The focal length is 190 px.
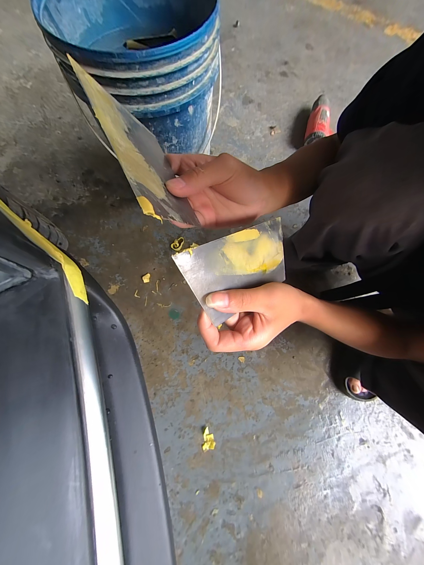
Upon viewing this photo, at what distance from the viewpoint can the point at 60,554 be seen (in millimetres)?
91

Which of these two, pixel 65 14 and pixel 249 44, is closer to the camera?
pixel 65 14

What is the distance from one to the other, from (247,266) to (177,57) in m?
0.39

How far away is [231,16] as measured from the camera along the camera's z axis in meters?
0.94

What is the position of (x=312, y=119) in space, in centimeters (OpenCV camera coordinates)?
(36.3, -59.1, 68.0)

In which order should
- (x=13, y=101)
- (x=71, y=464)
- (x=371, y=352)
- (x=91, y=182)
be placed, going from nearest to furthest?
(x=71, y=464) → (x=371, y=352) → (x=91, y=182) → (x=13, y=101)

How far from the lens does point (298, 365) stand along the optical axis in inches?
21.24

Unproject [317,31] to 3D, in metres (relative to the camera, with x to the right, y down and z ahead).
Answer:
(0.509, -1.217, 0.908)

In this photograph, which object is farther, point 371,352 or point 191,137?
point 191,137

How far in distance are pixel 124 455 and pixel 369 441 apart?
65.6cm

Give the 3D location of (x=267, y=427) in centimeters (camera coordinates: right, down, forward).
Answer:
(14.7, 38.6, 49.7)

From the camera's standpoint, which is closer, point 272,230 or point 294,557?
point 272,230

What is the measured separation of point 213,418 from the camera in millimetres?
497

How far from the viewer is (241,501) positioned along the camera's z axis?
46.5cm

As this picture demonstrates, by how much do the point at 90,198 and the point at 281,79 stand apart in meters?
0.97

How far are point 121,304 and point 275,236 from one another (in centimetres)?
49.7

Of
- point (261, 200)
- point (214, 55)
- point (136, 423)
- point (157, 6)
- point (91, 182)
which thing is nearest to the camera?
point (136, 423)

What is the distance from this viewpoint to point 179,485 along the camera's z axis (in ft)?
1.51

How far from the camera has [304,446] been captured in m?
0.49

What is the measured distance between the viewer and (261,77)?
2.801 ft

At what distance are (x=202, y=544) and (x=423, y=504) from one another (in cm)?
57.1

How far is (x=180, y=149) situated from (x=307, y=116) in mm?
674

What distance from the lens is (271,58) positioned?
0.87 metres
